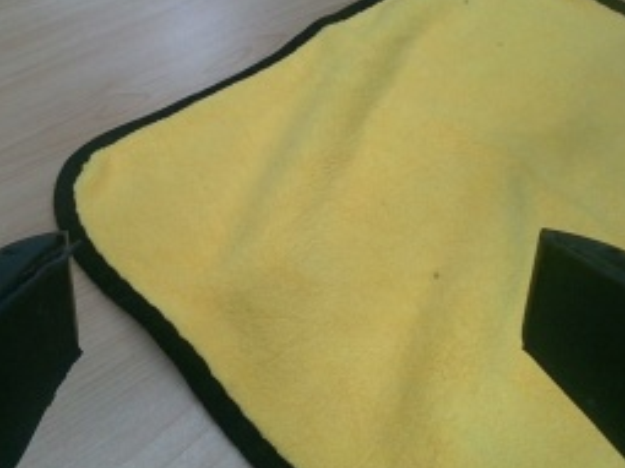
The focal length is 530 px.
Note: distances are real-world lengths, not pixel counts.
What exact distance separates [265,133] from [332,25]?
0.355 feet

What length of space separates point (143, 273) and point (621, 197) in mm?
237

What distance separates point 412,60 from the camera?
1.091 ft

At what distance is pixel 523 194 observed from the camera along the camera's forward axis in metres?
0.275

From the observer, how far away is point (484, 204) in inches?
10.54

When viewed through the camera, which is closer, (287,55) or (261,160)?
(261,160)

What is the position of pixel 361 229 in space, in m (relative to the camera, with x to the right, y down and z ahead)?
(0.021, -0.002, 0.250)

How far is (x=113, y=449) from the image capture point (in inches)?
7.09

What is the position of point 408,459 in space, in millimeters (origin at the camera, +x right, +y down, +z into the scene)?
(33, 81, 197)

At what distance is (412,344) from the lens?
0.224m

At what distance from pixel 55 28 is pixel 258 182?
0.554 ft

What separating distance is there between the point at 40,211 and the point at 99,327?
66 millimetres

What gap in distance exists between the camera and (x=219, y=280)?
0.733 ft

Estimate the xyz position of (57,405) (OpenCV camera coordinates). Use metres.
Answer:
(-0.093, 0.063, 0.184)

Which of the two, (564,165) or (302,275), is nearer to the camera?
(302,275)

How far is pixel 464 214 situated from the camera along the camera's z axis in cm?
26.3

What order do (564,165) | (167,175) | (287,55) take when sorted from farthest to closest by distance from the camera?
(287,55), (564,165), (167,175)

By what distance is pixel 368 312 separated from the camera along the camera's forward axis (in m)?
0.228

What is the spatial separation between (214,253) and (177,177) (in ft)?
0.153

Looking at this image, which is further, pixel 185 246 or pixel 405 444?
pixel 185 246

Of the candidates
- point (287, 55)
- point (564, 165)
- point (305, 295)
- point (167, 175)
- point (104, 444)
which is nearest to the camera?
point (104, 444)

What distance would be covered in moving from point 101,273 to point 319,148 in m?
0.127

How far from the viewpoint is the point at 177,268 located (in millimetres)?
223
